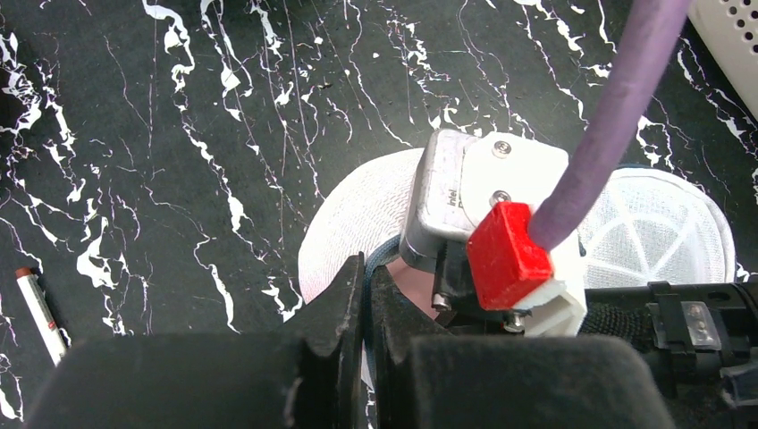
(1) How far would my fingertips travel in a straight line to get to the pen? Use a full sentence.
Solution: The pen is located 31.4 centimeters from the end effector's fingertips.
